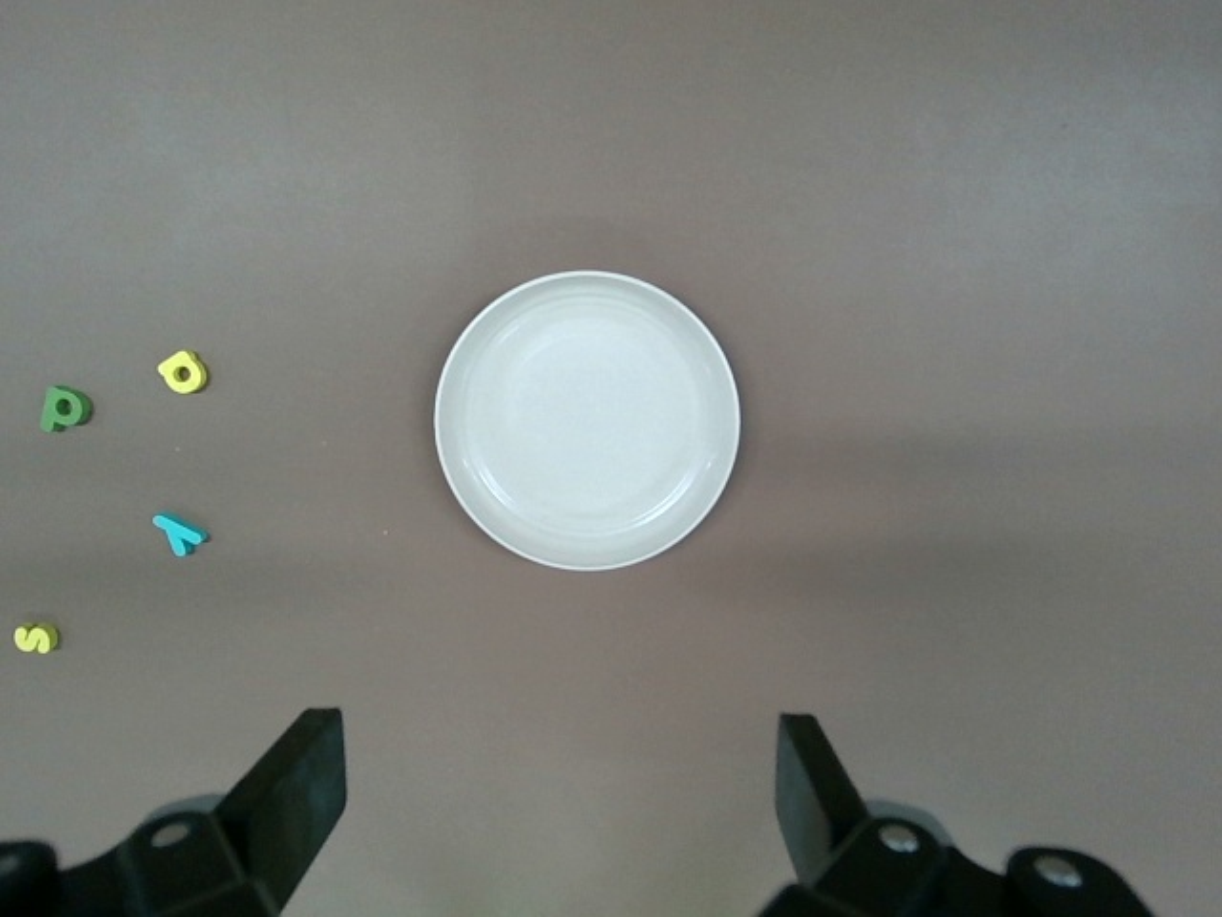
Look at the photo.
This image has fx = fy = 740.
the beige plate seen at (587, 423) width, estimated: 20 cm.
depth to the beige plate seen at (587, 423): 50 cm.
